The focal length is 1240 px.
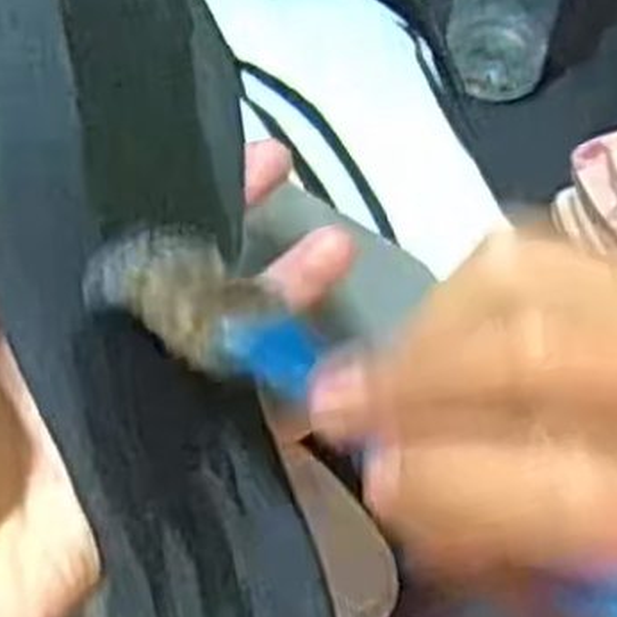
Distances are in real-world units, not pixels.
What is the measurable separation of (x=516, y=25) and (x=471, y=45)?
0.027 metres

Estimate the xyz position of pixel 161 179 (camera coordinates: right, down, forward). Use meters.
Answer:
(-0.037, -0.033, 0.317)

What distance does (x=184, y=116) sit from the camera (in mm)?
322

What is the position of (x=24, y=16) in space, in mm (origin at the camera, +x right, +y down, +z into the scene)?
(-69, -70, 301)

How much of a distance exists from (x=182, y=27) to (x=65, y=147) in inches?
1.88

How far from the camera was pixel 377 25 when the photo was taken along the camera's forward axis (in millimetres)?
619

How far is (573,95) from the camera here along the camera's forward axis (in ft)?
2.403

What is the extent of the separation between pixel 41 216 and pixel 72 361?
35 mm

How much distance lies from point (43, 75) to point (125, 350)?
69mm

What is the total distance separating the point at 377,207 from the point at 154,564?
270mm

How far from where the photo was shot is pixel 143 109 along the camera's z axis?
0.317m

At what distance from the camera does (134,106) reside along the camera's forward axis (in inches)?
12.44

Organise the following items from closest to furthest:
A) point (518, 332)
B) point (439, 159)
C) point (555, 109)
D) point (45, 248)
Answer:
point (518, 332), point (45, 248), point (439, 159), point (555, 109)

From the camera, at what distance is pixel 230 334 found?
0.272m

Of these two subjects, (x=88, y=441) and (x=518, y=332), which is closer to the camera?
(x=518, y=332)

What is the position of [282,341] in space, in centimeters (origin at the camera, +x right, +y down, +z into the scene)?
(-0.5, 0.7, 26.8)

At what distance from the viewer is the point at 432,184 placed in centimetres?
55.1

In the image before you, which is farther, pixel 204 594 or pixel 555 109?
pixel 555 109

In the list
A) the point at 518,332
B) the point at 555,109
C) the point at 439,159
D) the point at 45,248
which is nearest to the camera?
the point at 518,332

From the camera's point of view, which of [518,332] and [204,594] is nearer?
[518,332]

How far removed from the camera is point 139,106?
31.6cm

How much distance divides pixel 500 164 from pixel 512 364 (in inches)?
22.61

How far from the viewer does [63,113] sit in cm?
30.3
